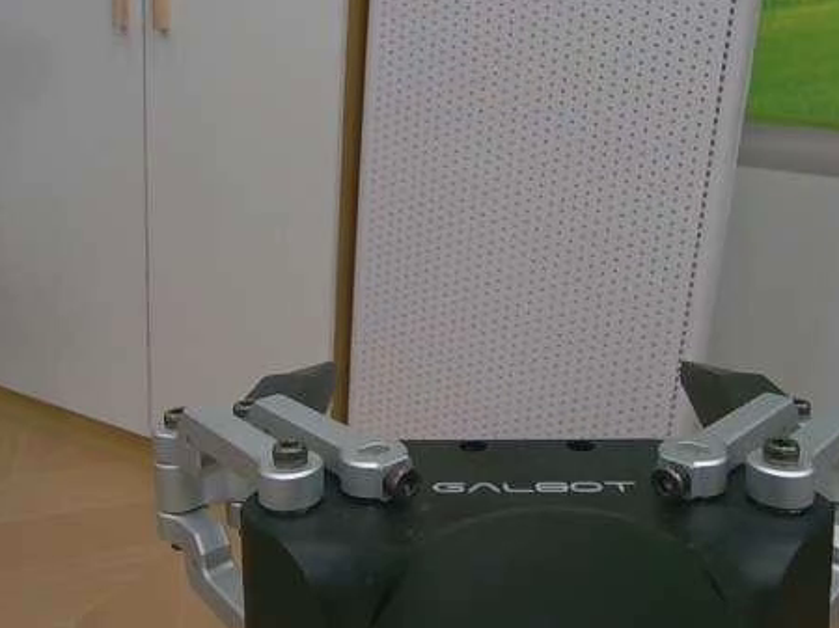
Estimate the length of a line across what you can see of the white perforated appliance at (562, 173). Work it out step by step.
True span: about 54.9 cm
Edges: (362, 165), (731, 181)
Span in pixels = sqrt((731 - 362)^2 + (181 - 165)^2) = 369 px
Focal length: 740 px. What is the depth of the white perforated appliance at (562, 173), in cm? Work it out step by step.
Depth = focal length * true span / span in pixels = 740 * 54.9 / 369 = 110.1 cm
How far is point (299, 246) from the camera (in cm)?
121.8
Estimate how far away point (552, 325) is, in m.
1.08
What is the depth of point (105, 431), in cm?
154.7
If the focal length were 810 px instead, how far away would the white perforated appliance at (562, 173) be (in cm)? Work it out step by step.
Depth = focal length * true span / span in pixels = 810 * 54.9 / 369 = 120.5 cm
